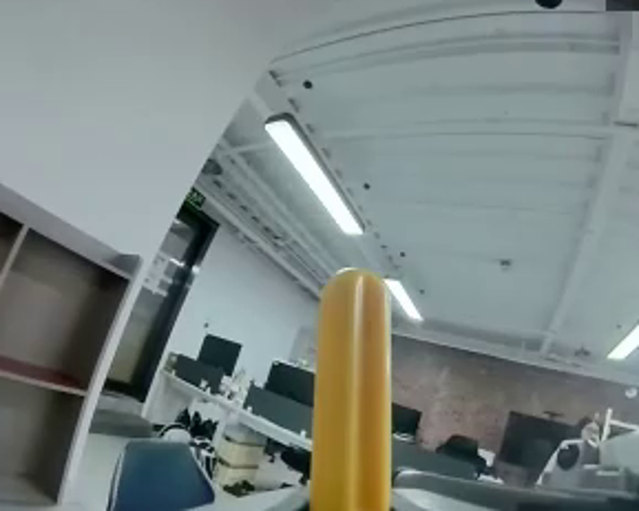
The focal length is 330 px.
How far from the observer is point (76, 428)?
1.912ft

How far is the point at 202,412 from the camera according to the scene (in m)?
3.395

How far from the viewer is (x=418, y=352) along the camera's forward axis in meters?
4.776

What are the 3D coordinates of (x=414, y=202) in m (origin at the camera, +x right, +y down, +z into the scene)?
(0.802, -0.469, 2.820)

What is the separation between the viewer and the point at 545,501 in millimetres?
100

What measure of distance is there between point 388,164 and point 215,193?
202.5cm

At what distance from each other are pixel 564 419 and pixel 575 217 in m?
3.043

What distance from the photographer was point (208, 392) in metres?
3.078

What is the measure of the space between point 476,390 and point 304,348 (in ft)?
8.839

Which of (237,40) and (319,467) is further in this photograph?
(237,40)

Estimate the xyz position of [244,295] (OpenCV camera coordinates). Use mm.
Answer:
(-1027, 523, 4481)

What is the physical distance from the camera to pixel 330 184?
226.3 centimetres

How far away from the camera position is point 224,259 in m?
4.238

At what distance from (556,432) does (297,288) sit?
4.301 metres

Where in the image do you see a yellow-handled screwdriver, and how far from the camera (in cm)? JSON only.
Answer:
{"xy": [350, 439], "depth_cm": 8.5}

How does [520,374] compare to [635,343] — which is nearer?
[635,343]

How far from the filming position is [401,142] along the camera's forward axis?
7.575 feet

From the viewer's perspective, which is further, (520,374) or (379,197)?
(520,374)
